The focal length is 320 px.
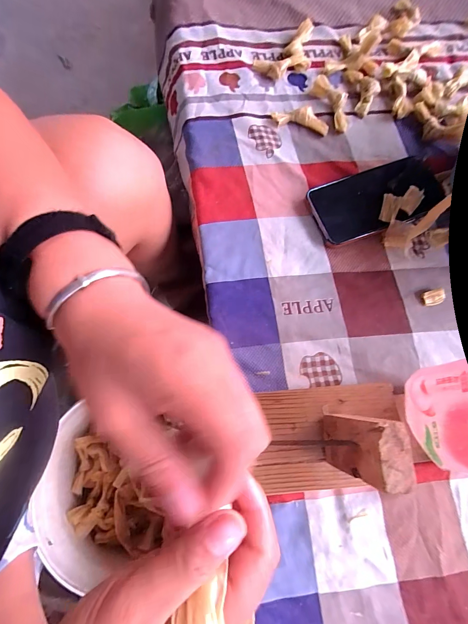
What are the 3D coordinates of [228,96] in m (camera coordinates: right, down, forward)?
(-0.008, -0.301, 0.440)

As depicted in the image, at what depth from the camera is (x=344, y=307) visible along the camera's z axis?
1.170 feet

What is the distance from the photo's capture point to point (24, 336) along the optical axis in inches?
7.64

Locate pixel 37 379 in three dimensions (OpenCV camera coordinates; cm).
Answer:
(-12.8, 4.4, 20.5)

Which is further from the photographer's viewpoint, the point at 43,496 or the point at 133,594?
the point at 43,496

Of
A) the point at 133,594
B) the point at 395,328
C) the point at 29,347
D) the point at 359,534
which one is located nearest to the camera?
the point at 133,594

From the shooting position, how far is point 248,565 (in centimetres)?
15.4

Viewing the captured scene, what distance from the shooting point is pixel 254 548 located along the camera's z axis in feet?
0.516

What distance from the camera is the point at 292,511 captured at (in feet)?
0.987

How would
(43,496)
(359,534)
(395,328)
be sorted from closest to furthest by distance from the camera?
(359,534)
(395,328)
(43,496)

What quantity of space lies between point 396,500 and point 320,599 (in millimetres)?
113

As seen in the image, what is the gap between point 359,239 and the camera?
1.231 feet

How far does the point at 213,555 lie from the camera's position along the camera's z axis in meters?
0.142

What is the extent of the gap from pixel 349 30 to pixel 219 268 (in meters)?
0.443

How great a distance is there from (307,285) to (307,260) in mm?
31

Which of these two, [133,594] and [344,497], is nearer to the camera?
[133,594]

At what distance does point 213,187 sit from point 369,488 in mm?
377

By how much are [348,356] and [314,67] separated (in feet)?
1.391

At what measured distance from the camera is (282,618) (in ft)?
0.912

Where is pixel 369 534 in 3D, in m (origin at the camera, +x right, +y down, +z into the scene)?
(0.128, 0.210, 0.298)

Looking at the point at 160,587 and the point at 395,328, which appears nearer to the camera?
the point at 160,587

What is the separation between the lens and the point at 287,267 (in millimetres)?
369

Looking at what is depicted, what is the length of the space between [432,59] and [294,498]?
0.626m
